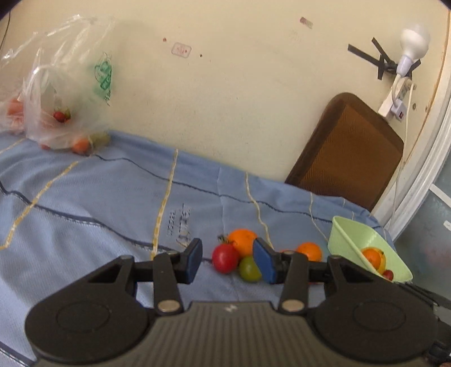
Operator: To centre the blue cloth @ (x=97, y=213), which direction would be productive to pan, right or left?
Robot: left
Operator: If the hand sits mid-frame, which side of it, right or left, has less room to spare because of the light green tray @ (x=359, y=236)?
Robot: right
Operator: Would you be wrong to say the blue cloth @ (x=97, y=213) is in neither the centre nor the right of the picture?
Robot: no
